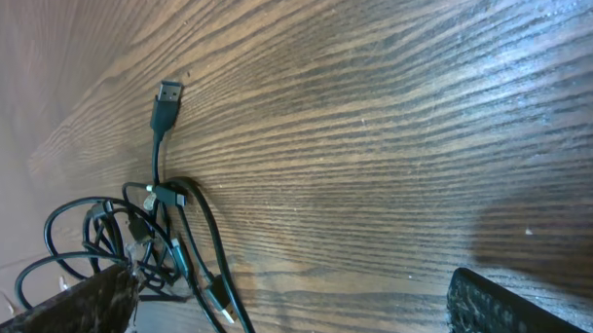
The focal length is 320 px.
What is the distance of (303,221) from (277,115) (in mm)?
53

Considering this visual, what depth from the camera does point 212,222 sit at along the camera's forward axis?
208mm

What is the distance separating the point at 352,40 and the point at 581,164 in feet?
0.26

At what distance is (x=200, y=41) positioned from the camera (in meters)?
0.18

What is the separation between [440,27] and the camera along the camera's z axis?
0.315 ft

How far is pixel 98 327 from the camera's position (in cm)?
7.6

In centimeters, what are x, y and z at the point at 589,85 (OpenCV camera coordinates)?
(7.2, -2.0, 7.7)

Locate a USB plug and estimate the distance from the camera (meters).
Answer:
(168, 93), 0.205 meters

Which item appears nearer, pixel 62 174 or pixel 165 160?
pixel 165 160

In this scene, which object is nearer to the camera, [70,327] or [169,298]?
[70,327]

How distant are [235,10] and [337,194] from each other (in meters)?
0.10

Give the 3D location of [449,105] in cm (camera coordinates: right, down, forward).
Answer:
(4.8, -1.9, 10.0)

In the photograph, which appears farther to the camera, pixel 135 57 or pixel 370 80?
pixel 135 57

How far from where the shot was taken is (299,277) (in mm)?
168

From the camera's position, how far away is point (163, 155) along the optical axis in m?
0.24

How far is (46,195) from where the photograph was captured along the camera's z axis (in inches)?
25.38

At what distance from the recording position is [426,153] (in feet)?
0.35

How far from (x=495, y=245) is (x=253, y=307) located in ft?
0.51
